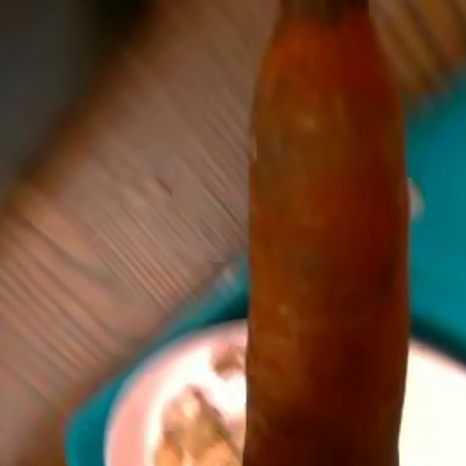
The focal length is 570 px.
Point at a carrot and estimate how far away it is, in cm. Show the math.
Location: (331, 312)
Endpoints: (250, 294), (406, 299)
Apparent size = sqrt((406 - 250)^2 + (299 - 294)^2) = 156 px
True size ≈ 2.0 cm
Distance from the camera = focal length * true size / apparent size = 570 * 2.0 / 156 = 7.3 cm
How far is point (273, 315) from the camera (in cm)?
7.3
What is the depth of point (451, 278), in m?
0.19
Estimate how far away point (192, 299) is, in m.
0.22
